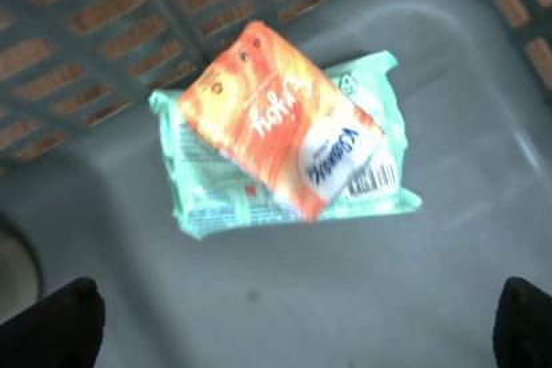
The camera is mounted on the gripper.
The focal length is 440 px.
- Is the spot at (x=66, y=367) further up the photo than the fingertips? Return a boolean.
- False.
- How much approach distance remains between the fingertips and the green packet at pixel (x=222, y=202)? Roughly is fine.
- I'd say 10 cm.
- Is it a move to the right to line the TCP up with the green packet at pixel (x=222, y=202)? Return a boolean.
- False
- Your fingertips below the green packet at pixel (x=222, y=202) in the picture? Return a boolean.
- True.
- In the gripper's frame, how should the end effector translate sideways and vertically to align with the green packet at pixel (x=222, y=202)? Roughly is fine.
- It's 3 cm to the left and 4 cm down.
